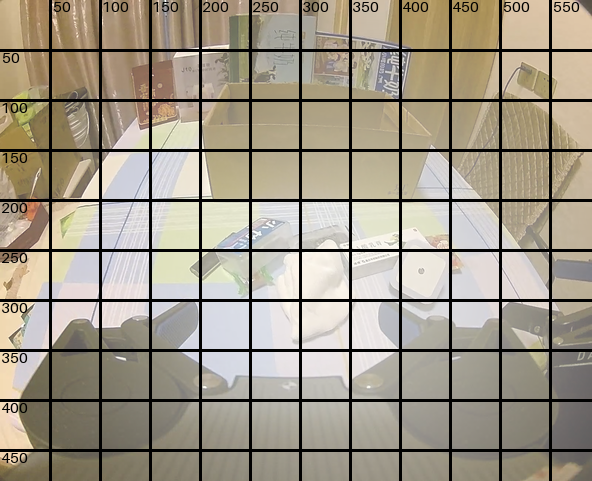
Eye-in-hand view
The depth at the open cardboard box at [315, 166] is 38.1 cm.
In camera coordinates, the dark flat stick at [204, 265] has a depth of 32.2 cm.
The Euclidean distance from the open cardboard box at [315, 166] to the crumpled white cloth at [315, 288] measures 18.8 cm.
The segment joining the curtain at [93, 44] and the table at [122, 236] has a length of 143.7 cm.
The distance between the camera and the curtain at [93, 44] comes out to 93.0 cm.
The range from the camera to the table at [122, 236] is 35.6 cm.
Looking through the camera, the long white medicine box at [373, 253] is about 32.2 cm away.
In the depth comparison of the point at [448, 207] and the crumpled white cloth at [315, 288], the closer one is the crumpled white cloth at [315, 288].
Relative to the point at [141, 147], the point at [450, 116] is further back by 31.8 cm.
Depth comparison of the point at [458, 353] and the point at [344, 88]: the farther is the point at [344, 88].
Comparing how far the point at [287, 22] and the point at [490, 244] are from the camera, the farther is the point at [287, 22].
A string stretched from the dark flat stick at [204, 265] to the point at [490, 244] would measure 44.7 cm.
